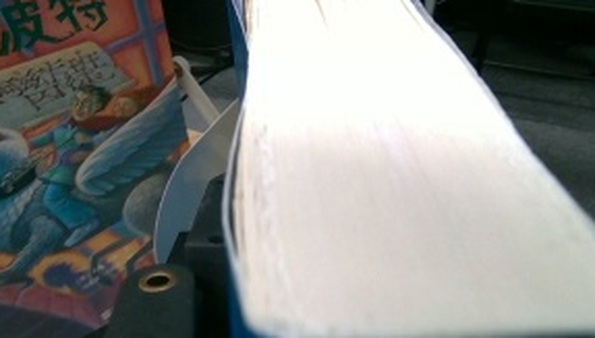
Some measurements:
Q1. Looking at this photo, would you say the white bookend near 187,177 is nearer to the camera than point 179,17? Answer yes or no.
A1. Yes

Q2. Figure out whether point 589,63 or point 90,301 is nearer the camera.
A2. Point 90,301

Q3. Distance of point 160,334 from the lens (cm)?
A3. 6.3cm

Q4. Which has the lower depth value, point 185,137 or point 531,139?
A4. Point 185,137

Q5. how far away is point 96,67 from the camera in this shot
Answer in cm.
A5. 22.8cm

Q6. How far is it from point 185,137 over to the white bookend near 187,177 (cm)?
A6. 8.6cm

